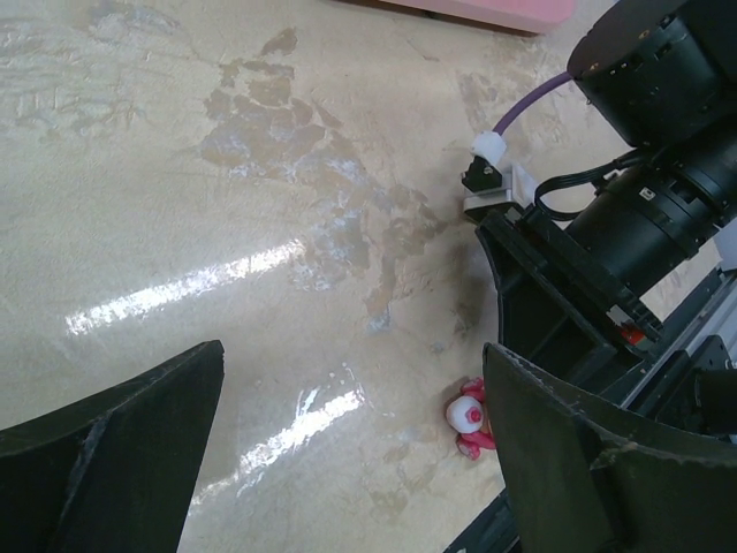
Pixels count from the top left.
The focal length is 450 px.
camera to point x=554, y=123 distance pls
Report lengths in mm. 443 millimeters.
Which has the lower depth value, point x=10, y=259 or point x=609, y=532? Point x=609, y=532.
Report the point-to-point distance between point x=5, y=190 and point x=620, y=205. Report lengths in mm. 289 millimeters.
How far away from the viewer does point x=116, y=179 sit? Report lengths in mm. 214 millimeters.
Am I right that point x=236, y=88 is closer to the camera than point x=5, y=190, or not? No.
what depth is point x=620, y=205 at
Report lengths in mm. 232 millimeters.
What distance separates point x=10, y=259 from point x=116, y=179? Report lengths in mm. 57 millimeters.
